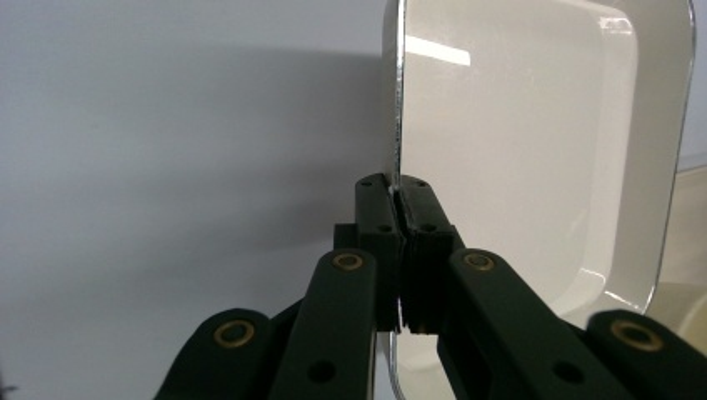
Question: For the spot at pixel <137, 125> and the spot at pixel <569, 132>, which is farther from the camera?
Answer: The spot at pixel <569, 132>

Question: What is the Euclidean distance between the spot at pixel <97, 170> and the spot at pixel <569, 132>?
Answer: 0.203 metres

Question: At what distance from the camera does the spot at pixel <566, 380> appear?
Answer: 0.050 metres

Question: If I drew a straight line from the spot at pixel <597, 212> to the spot at pixel <656, 24>, how long would it be?
Answer: 0.091 metres

Question: What's the as-the-crow-flies distance from the spot at pixel <394, 292> to the spot at pixel <566, 380>?
Answer: 0.038 metres

